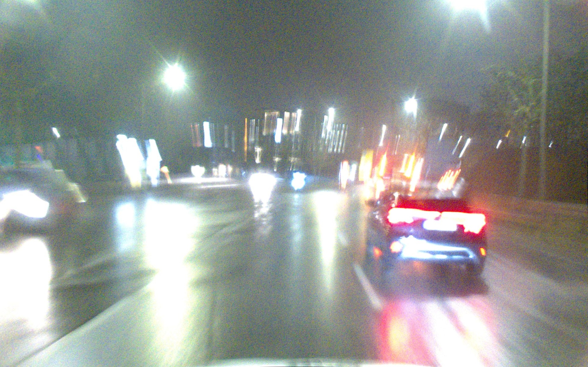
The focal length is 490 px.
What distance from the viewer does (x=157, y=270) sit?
27.3 feet

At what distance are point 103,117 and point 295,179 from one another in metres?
26.7

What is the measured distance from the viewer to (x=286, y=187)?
56302mm

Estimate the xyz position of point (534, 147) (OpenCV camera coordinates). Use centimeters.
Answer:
(954, -127, 1998)

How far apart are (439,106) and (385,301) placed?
1091 inches

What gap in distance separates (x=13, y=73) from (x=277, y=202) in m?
37.9

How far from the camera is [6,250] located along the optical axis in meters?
12.9

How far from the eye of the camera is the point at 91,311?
5846 millimetres

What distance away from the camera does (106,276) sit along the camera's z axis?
25.5 feet

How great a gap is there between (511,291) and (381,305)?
233cm

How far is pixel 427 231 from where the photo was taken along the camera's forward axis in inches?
294

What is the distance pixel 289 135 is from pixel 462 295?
163ft

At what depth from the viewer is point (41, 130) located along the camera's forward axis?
79.7 feet

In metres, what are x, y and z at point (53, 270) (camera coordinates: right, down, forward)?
(-4.07, 1.42, 8.20)

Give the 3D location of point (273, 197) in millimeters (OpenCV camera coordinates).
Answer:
(-2856, 1871, 56400)

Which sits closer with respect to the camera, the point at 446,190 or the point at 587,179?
the point at 446,190

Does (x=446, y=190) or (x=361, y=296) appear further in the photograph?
(x=446, y=190)

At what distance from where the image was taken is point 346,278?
8207 mm

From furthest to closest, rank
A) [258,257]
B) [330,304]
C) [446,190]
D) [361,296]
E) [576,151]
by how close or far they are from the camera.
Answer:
[576,151] → [258,257] → [446,190] → [361,296] → [330,304]

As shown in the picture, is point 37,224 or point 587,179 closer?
point 37,224

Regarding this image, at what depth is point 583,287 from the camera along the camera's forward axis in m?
7.64

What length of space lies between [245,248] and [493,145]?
15379 mm

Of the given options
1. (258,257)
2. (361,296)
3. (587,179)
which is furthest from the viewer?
(587,179)
